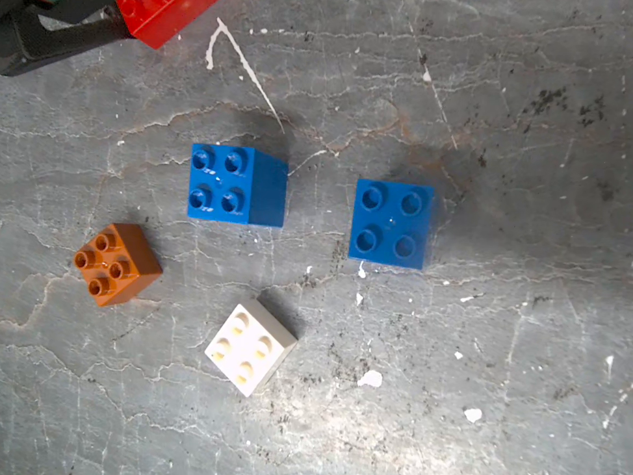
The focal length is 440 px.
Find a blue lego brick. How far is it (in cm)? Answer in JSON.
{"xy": [238, 179], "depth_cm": 19.3}
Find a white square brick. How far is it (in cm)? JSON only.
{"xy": [251, 342], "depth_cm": 21.6}
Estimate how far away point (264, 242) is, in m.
0.231
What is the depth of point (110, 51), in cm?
24.7
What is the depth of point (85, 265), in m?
0.230
